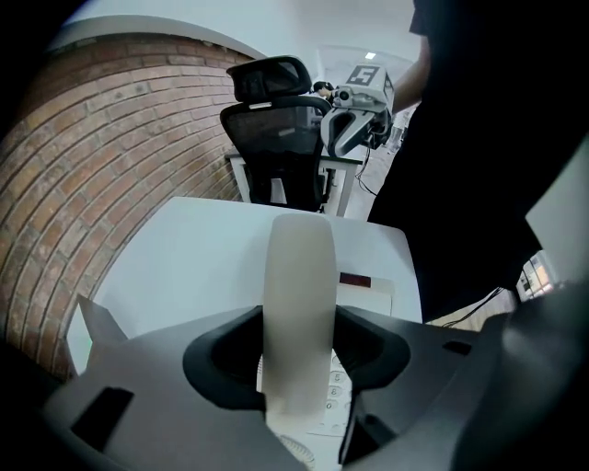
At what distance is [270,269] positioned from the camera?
0.311ft

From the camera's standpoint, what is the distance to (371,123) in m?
0.190

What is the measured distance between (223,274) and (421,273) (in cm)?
40.9

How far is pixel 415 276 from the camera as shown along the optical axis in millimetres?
228

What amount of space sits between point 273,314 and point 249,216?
1.013ft

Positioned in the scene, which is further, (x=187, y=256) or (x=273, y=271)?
(x=187, y=256)

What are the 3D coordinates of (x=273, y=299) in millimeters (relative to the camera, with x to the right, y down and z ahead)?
(-15, 40, 84)

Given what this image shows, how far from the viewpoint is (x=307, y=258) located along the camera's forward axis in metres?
0.097

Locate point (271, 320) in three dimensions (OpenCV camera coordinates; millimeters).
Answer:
(-16, 52, 79)

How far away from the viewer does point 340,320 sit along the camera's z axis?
0.078 m

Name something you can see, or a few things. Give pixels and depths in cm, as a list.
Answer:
- small dark red display (355, 280): 15.7 cm
- telephone handset (299, 314): 7.9 cm

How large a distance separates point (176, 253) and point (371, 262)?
1.455ft

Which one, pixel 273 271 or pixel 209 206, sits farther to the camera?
pixel 209 206

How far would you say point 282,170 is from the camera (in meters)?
0.687

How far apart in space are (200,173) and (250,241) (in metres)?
0.629

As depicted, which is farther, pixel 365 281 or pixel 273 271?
pixel 365 281

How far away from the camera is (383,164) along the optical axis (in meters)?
2.107

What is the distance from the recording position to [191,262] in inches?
10.33
